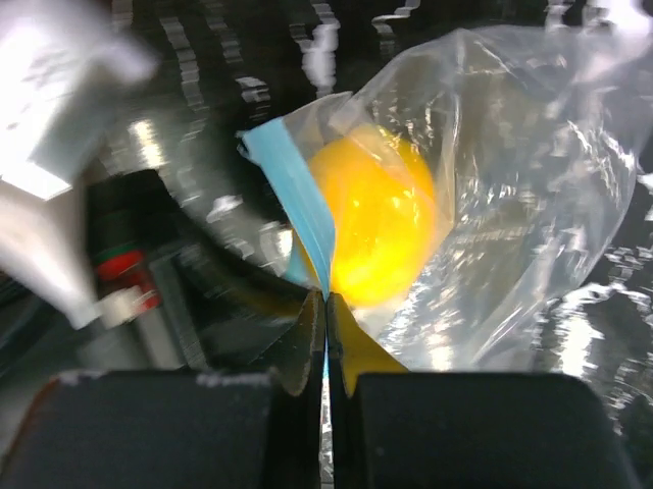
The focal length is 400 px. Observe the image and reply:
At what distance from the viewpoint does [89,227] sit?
113 millimetres

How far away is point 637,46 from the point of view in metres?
0.166

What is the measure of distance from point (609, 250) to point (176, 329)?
220mm

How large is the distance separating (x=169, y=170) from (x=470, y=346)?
0.721 ft

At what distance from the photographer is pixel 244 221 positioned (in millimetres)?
244

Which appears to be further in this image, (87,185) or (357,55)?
(357,55)

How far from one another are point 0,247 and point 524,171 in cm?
20.8

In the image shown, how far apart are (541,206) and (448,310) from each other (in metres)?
0.083

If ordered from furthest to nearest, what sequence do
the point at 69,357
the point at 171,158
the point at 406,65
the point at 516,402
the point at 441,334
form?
the point at 441,334, the point at 171,158, the point at 406,65, the point at 69,357, the point at 516,402

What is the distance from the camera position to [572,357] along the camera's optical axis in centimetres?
25.4

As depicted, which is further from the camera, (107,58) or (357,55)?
(357,55)

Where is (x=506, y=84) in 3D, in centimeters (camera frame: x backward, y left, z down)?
(-18.2, -8.1, -7.6)

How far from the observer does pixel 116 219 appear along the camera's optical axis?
11.7cm

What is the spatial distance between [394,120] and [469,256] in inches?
3.53

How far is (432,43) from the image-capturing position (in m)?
0.179

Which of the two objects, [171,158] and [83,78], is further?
[171,158]

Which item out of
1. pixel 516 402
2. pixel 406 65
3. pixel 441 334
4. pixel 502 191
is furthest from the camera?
pixel 441 334

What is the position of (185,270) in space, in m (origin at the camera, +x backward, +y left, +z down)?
(-0.118, 0.043, 0.006)

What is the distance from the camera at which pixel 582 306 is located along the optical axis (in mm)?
234

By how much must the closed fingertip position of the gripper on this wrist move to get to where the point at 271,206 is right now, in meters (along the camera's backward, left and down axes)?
(-0.086, 0.033, -0.044)

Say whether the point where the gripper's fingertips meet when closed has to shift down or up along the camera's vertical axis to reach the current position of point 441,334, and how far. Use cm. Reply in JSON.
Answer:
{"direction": "down", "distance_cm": 3.7}

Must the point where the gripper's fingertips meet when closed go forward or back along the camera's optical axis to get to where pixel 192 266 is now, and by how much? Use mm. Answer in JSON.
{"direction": "back", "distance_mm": 30}

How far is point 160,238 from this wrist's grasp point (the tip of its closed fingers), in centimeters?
6.3

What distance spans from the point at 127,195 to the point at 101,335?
0.154 feet

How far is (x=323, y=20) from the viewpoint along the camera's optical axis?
0.594ft

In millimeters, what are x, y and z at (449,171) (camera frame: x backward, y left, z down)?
(-206, -61, -40)

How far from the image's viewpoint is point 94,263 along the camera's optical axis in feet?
0.339
